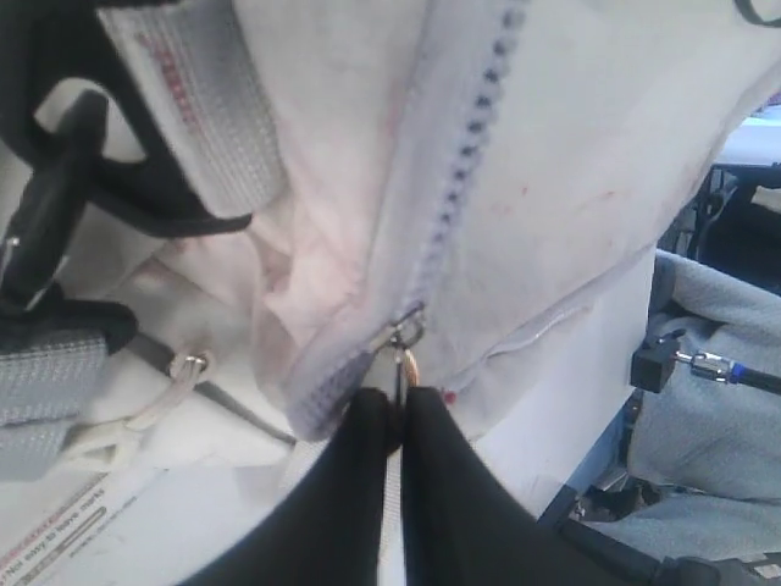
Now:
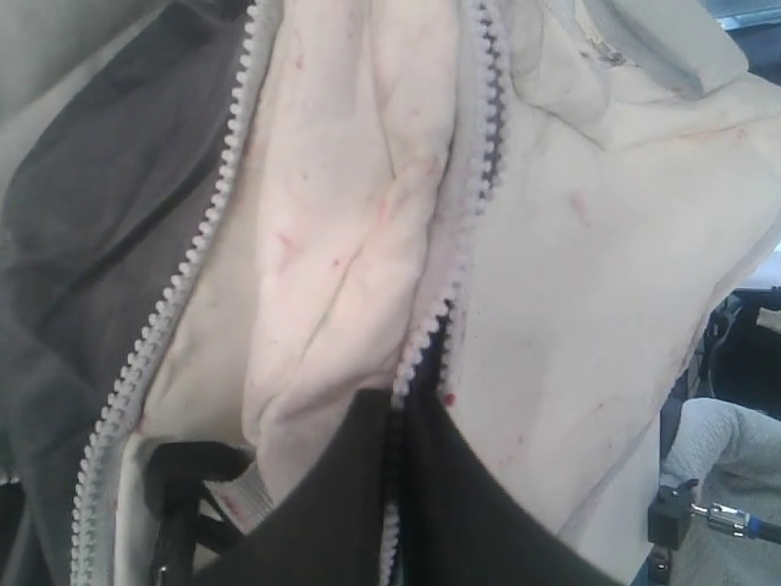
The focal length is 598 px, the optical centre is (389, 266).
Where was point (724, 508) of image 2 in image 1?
[709, 355]
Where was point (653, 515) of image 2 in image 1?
[637, 361]
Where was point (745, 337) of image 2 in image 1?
[737, 215]
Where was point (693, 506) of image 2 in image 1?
[678, 353]
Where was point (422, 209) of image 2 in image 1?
out of view
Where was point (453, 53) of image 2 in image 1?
out of view
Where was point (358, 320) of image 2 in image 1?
out of view
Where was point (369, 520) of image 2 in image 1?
on the gripper
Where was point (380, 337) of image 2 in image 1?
out of view
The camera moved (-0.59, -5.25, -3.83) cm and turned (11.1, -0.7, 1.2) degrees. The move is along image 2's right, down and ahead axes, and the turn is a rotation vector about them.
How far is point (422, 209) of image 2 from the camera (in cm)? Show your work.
In image 1: out of view, so can't triangulate
Depth by eye ≈ 12.3 cm
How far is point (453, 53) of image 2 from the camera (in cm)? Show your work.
In image 1: out of view, so can't triangulate
Depth by eye ≈ 12.6 cm
